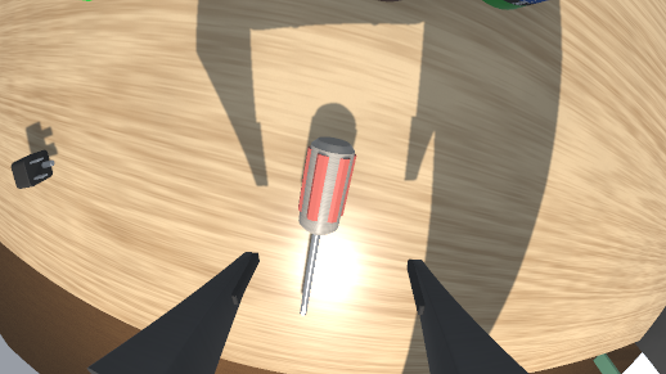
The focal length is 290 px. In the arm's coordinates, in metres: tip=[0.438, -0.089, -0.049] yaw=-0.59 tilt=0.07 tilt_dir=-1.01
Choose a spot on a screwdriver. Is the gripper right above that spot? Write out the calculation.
Screwdriver: pixel (323, 195)
Going straight down, the gripper lands at: (332, 226)
Offset right in the picture ≈ -0.004 m
Offset up in the picture ≈ 0.030 m
Picture right, in the arm's axes = (cos(yaw), sin(yaw)) = (cos(-0.59), sin(-0.59)) = (0.831, -0.556)
Picture up, in the arm's axes = (-sin(yaw), cos(yaw)) = (0.556, 0.831)
Move = offset right × picture right + offset up × picture up = -0.004 × (0.831, -0.556) + 0.030 × (0.556, 0.831) = (0.013, 0.027) m
Goal = tip + move = (0.438, -0.089) + (0.013, 0.027) = (0.451, -0.062) m
Distance to move = √(0.013² + 0.027²) = 0.030 m
Lined up (within 0.02 m)? 0.030 ≥ 0.02, so no
